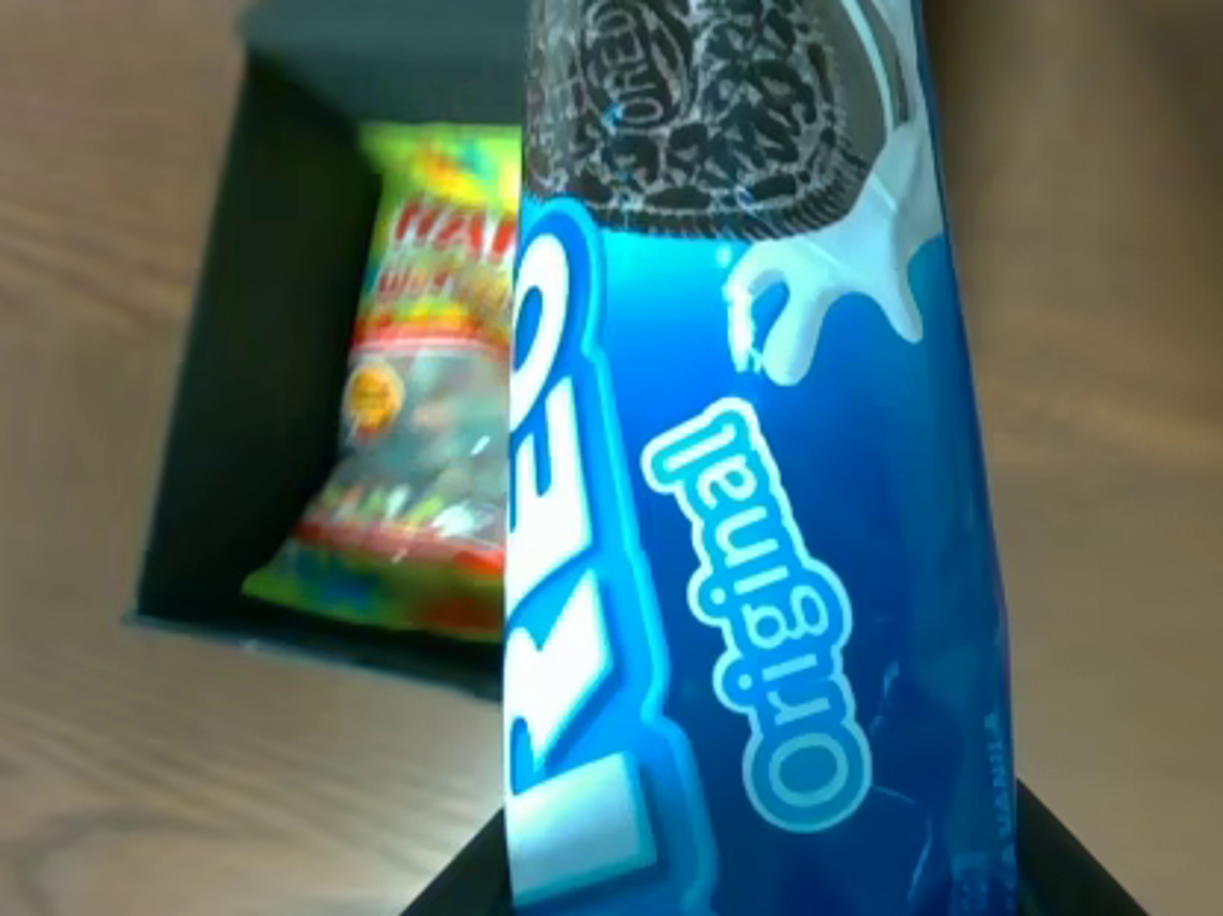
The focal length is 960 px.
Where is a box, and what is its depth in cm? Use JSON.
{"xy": [366, 54], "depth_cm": 27.6}
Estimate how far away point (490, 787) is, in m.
0.331
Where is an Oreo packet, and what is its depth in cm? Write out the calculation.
Position in the image: (752, 664)
Endpoints: (511, 525), (985, 504)
Size in the image = √((985 − 511)² + (525 − 504)²) = 474 px
True size ≈ 3.8 cm
Depth = focal length × true size ÷ size in the image = 960 × 3.8 ÷ 474 = 7.7 cm
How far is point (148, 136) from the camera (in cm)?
39.0
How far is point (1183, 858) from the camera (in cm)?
28.1
